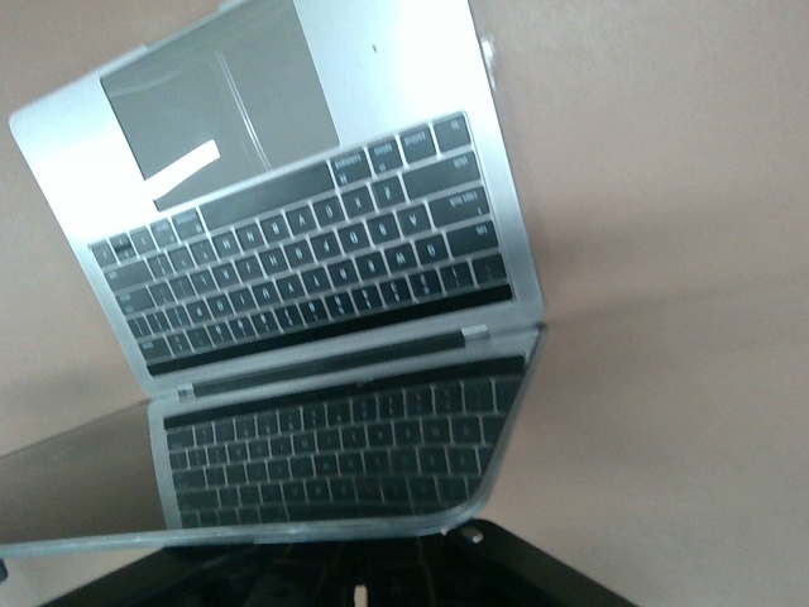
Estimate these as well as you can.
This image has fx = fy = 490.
<question>How far back from the lens is the laptop? Reply in plain English.</question>
<answer>It's roughly 28.7 cm from the lens.</answer>
<question>How far into the scene is the keyboard at (372, 237), counting from the camera? Reply in plain English.</question>
<answer>Approximately 28.1 cm.</answer>
<question>Confirm or deny: the keyboard at (372, 237) is wider than 20 cm. Reply YES or NO.</question>
<answer>NO</answer>
<question>Roughly how far is the laptop at (279, 190) from the keyboard at (372, 237) in the actual scene? Reply in plain English.</question>
<answer>About 6.2 cm apart.</answer>
